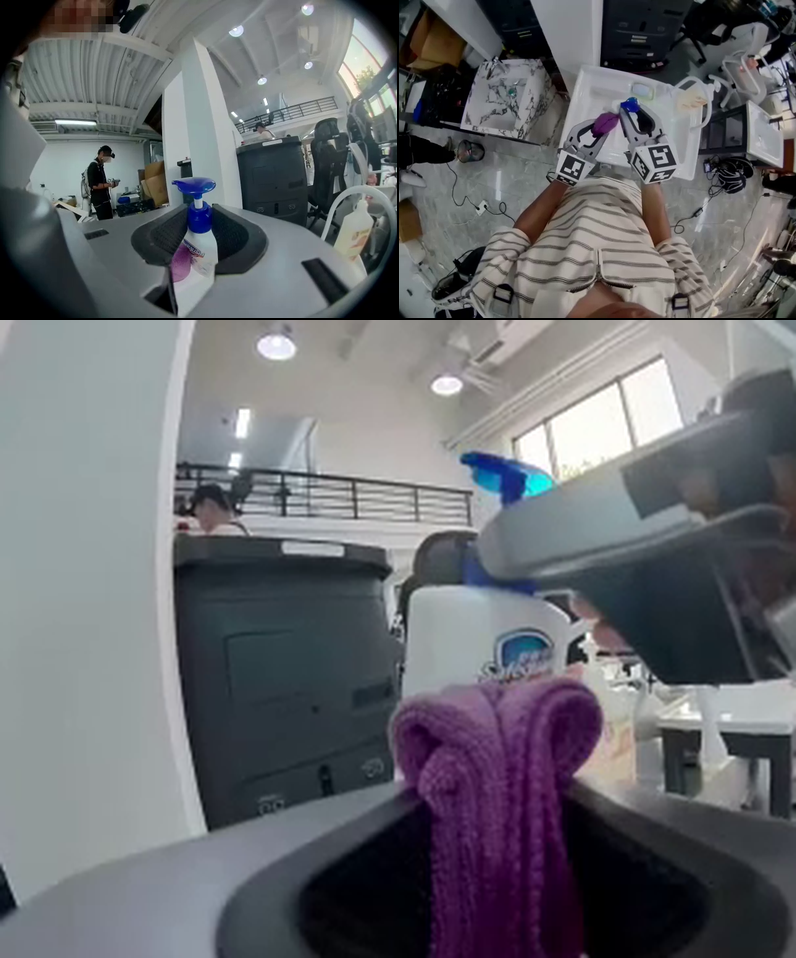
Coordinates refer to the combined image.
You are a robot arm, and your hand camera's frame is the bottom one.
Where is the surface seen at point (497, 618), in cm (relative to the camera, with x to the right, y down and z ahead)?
(3.5, -0.7, 13.8)

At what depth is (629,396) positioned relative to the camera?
4265 millimetres

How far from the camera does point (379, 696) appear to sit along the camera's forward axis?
0.893 metres

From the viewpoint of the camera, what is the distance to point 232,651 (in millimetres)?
699

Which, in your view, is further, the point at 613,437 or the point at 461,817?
the point at 613,437

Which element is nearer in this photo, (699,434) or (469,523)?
(699,434)

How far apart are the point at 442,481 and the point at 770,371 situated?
7.404 meters

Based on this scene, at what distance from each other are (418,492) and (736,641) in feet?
23.135

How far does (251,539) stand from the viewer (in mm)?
666

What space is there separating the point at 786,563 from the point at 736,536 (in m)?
0.025

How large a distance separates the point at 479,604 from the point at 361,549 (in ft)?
2.319

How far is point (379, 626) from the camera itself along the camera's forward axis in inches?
36.46

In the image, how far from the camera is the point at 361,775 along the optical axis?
2.753ft

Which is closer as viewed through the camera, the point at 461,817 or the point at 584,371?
the point at 461,817

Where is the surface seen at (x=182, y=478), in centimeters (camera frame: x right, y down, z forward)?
(-313.3, -215.8, 522.0)

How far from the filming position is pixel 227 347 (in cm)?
465.5

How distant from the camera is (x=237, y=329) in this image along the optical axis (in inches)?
179.81

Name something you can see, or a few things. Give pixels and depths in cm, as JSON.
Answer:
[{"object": "bunched purple cloth", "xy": [500, 838], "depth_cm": 8.1}, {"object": "dispenser", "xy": [485, 633], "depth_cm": 13.6}]
